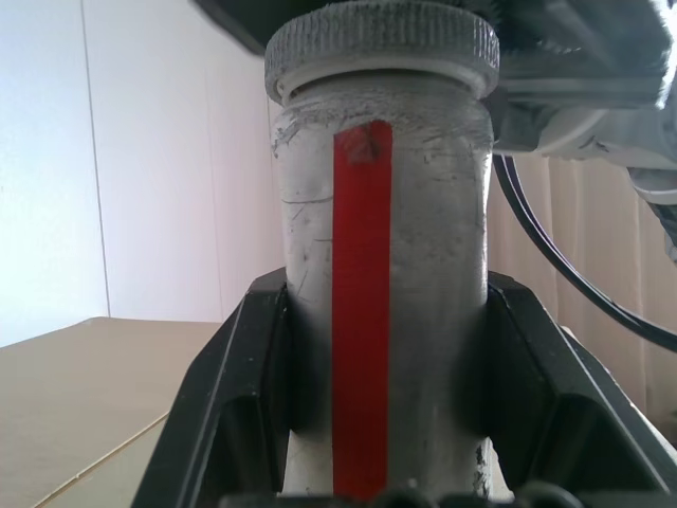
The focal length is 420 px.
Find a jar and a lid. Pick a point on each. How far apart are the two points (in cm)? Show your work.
Jar: pixel (381, 318), depth ~ 6.7 cm
Lid: pixel (381, 48), depth ~ 6.1 cm
Offset in the image plane ~ 4.1 cm
Depth offset = 6.7 - 6.1 = 0.6 cm
Straight-line distance = sqrt(offset in the image plane**2 + depth offset**2) = sqrt(4.1**2 + 0.6**2) = 4.1 cm
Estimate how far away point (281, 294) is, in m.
0.075
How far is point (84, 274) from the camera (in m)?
0.756
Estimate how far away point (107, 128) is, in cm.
77.2
